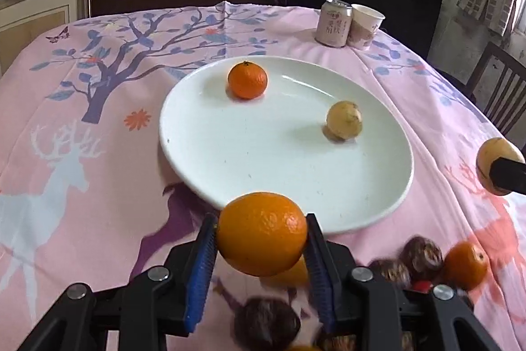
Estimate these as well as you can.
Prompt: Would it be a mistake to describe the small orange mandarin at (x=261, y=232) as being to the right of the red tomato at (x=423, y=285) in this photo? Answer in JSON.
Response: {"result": "yes"}

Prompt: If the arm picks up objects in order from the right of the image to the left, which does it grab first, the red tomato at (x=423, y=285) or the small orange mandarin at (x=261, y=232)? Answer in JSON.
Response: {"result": "the red tomato"}

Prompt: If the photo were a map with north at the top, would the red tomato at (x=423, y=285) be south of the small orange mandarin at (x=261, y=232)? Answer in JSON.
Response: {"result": "yes"}

